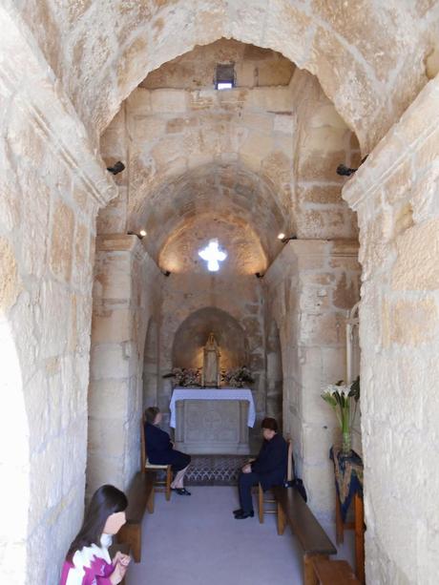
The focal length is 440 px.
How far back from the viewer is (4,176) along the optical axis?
4.51ft

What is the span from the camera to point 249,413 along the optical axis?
6.75 meters

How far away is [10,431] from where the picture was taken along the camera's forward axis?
1.58 metres

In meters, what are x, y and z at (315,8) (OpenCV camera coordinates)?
(0.49, -1.45, 2.26)

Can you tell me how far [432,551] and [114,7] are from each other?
2615 millimetres

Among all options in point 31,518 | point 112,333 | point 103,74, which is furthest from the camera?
point 112,333

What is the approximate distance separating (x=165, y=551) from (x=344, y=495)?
162 centimetres

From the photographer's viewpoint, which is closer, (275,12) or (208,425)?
(275,12)

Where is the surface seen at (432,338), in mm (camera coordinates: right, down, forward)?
(797, 171, 1653)

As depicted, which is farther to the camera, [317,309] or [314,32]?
[317,309]

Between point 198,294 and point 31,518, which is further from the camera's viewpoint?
point 198,294

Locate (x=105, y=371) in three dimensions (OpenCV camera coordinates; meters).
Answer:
(-1.12, 0.78, 4.36)

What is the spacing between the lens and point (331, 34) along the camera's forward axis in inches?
91.3

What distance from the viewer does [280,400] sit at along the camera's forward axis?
7324 millimetres

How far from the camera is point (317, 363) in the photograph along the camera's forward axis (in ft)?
14.6

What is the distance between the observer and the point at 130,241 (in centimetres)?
435

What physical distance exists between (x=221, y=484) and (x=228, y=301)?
10.6 feet

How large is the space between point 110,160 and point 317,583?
4.11m

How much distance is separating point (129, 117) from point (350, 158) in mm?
2290

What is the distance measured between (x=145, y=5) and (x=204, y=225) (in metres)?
5.85

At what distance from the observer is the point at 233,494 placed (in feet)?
17.0

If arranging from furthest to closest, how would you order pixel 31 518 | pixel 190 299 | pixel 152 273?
1. pixel 190 299
2. pixel 152 273
3. pixel 31 518

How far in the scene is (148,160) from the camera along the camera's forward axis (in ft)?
15.2
